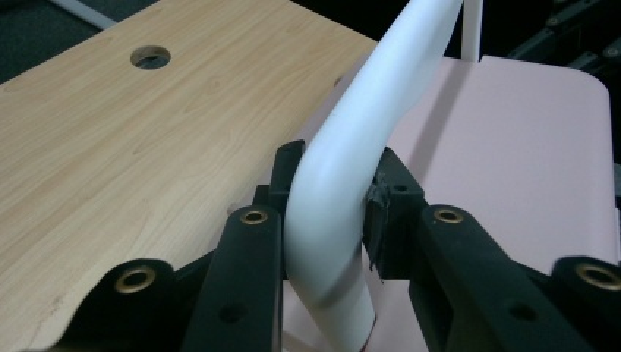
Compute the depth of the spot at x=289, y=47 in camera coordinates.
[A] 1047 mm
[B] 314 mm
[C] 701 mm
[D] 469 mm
D
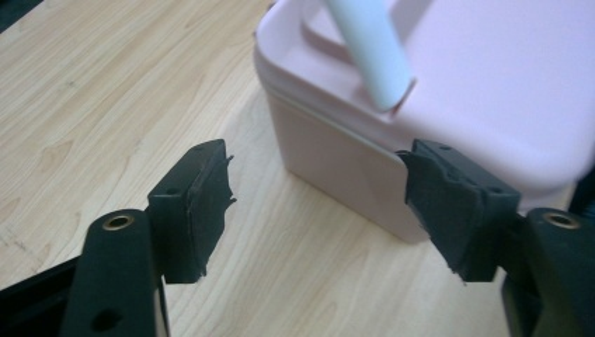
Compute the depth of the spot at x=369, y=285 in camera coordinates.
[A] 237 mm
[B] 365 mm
A
